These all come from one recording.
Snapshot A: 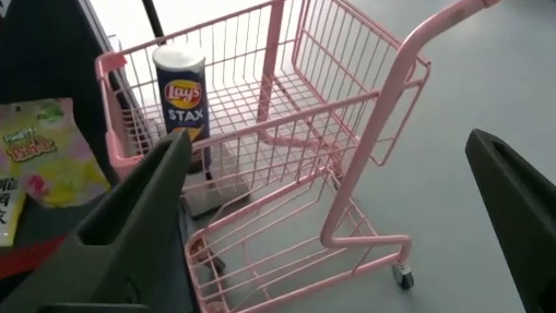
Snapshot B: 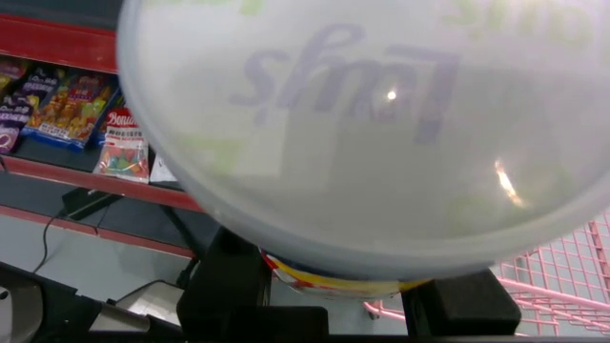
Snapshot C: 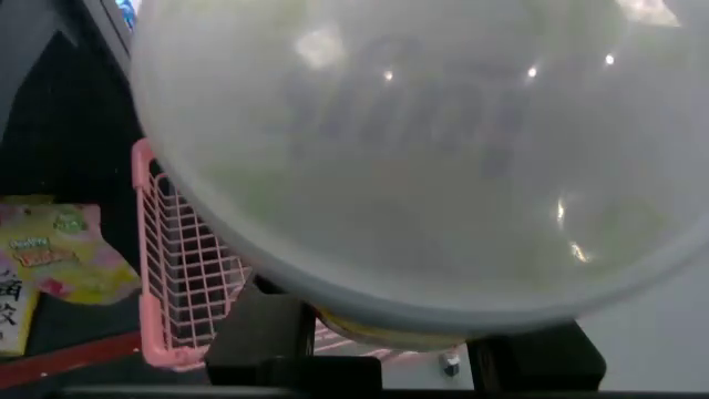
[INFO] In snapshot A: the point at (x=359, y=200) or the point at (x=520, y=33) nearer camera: point at (x=359, y=200)
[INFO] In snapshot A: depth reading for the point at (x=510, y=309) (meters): 1.04
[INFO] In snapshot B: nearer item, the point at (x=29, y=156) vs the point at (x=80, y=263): point at (x=29, y=156)
